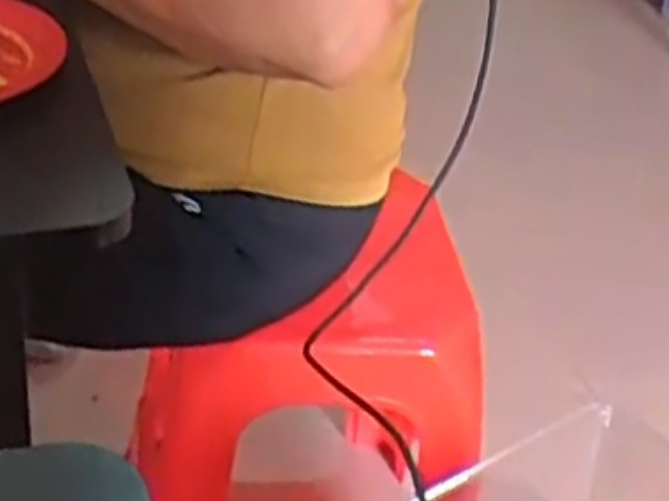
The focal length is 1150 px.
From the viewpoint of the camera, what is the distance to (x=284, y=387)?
105.6cm

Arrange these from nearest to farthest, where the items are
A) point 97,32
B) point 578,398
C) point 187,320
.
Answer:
point 97,32 < point 187,320 < point 578,398

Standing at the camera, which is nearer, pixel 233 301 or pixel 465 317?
pixel 233 301

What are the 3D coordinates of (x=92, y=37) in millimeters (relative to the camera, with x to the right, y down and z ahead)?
(-171, -151, 802)

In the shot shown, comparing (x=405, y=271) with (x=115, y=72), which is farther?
(x=405, y=271)

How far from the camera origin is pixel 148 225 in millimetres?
831

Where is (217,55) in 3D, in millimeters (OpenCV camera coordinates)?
(-77, -129, 755)

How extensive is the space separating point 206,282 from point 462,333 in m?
0.291

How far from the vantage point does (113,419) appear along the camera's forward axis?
158.9cm

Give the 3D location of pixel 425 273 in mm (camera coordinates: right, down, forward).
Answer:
(83, 21, 1063)

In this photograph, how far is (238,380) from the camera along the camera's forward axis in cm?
107.8

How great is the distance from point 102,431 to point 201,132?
2.897 ft

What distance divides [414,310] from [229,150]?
308mm

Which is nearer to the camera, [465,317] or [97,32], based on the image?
[97,32]

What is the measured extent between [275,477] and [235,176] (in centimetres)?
62.8

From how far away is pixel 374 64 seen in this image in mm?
788

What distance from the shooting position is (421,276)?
106.3 cm

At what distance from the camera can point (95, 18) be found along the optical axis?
787 mm

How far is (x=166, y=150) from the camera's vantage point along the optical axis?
32.94 inches

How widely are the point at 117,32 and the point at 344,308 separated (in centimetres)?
35.5

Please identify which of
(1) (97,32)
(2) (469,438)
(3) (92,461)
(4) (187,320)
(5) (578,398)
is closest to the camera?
(3) (92,461)

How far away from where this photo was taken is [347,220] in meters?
0.908

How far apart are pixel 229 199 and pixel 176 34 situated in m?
0.143
